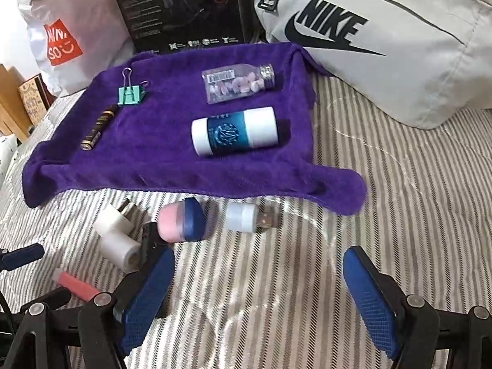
The pill bottle and the white-and-teal tube: which one is nearer to the camera? Answer: The white-and-teal tube.
Which is nearer to the camera, would you say: the battery or the grey Nike bag? Answer: The grey Nike bag.
I'd like the distance from the camera to the teal binder clip. In mm, please. Answer: 308 mm.
